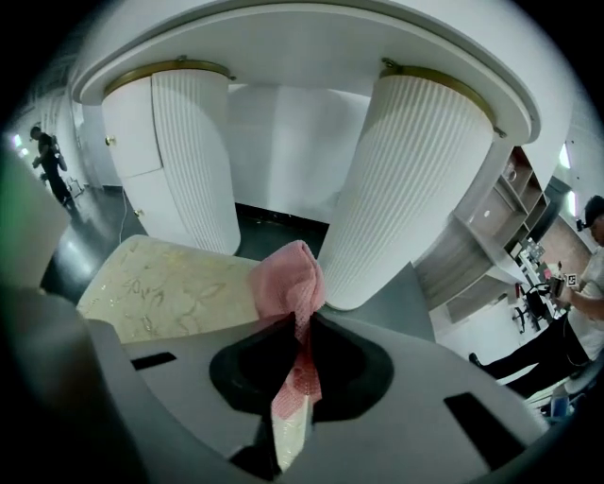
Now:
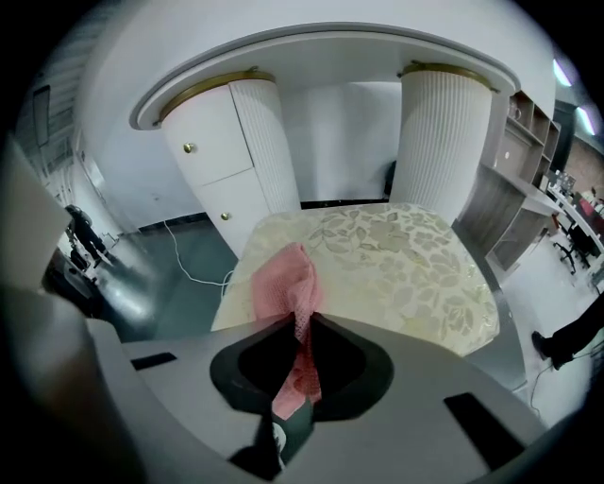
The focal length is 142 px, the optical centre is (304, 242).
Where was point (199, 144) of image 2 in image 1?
[118, 137]
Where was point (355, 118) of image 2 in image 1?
[323, 130]
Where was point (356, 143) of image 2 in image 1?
[318, 158]
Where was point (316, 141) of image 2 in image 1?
[276, 145]
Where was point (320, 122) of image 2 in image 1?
[284, 125]
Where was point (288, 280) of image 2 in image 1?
moved
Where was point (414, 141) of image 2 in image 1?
[360, 170]
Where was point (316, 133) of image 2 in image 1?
[277, 137]
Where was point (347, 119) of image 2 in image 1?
[314, 129]
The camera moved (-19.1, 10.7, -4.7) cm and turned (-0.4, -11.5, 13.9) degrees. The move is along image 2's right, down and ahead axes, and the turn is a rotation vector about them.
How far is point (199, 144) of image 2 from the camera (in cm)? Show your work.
Same point in image 1: (118, 137)
Lens distortion: too large to triangulate
Depth by eye ≈ 26.6 cm
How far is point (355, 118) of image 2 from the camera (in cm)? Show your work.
Same point in image 1: (323, 130)
Lens distortion: too large to triangulate
Depth by eye ≈ 56.3 cm
